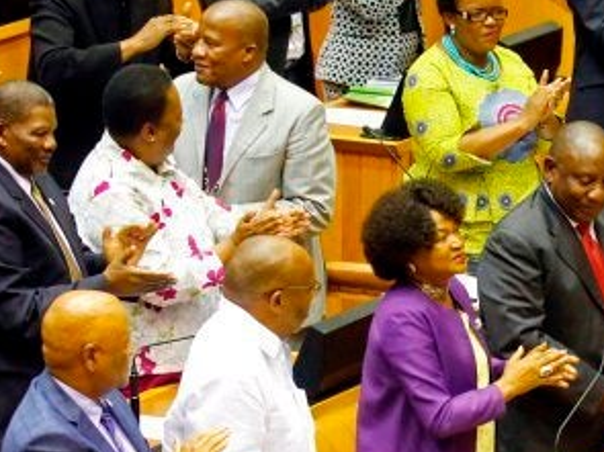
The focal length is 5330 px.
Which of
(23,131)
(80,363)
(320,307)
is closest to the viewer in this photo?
(80,363)

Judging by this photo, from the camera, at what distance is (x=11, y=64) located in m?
16.6

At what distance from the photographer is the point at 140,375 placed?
11782mm

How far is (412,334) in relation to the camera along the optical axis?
1048cm

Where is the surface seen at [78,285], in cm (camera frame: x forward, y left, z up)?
(1116, 47, -12)

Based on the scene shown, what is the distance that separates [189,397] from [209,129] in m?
2.99

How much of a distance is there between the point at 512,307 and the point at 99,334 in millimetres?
2214

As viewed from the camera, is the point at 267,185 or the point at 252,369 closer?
the point at 252,369

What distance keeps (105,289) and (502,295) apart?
2.86 ft

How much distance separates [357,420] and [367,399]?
35 centimetres

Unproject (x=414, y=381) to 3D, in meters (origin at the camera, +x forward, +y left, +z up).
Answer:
(10.48, -0.22, -0.31)

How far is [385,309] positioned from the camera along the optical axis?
34.7 ft

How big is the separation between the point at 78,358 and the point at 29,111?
2.05m

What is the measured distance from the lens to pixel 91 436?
30.2 feet

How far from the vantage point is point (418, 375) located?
34.4 feet

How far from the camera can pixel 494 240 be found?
1131 cm

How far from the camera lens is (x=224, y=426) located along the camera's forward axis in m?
9.60

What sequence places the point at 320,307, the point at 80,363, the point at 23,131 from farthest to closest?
the point at 320,307, the point at 23,131, the point at 80,363

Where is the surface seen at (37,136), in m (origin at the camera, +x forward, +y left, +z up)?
(11.20, 0.55, 0.19)

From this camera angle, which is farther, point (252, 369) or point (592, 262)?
point (592, 262)

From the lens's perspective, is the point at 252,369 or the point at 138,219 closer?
the point at 252,369

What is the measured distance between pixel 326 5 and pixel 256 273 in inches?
277

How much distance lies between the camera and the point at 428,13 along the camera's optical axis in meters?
17.6
